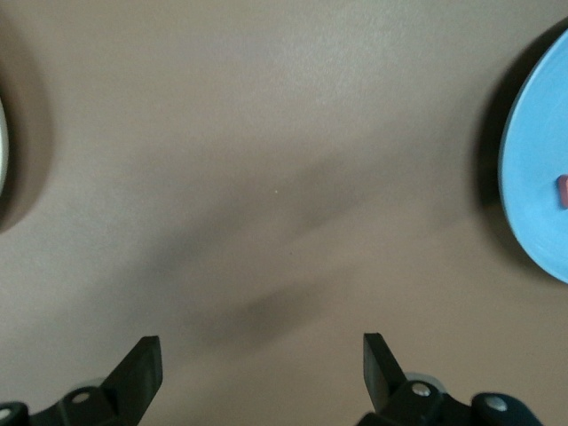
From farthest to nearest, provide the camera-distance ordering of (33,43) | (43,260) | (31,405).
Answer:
(31,405), (43,260), (33,43)

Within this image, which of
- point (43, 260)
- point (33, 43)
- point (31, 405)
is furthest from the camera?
point (31, 405)

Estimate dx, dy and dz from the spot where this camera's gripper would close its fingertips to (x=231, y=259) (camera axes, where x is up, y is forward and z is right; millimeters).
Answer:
(27, 84, -29)

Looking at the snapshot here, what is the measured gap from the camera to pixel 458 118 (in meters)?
0.225

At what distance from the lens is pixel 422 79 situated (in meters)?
0.219

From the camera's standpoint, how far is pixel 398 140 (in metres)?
0.229

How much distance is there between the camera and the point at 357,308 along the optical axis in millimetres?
260

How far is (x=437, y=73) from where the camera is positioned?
0.218m

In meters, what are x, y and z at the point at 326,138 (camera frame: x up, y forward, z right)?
(0.050, 0.227, 0.026)

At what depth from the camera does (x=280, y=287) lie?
254 millimetres

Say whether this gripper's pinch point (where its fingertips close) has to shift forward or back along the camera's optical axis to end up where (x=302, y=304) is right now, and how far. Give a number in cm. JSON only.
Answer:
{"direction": "forward", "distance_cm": 9.4}

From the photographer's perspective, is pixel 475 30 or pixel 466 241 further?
pixel 466 241

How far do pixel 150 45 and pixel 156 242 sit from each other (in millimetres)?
129

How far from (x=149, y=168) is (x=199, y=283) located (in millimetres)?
89

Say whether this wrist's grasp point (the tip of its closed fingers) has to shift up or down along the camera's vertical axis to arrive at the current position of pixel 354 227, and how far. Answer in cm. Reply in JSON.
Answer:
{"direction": "up", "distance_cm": 5.0}

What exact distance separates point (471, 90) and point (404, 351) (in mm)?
198

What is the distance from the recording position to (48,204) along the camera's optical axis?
0.234 metres

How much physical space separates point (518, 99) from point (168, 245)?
0.243 meters

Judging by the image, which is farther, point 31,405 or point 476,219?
point 31,405

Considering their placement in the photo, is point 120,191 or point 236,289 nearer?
point 120,191

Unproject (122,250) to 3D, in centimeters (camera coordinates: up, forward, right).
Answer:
(-2.6, 24.4, -11.7)

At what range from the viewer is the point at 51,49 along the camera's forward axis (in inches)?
8.22

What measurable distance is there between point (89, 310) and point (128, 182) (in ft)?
0.343

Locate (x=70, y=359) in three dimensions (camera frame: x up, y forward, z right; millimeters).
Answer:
(-114, 266, -169)

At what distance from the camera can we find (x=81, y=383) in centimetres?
27.2

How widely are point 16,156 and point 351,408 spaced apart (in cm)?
31.2

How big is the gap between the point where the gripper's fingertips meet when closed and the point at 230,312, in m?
0.101
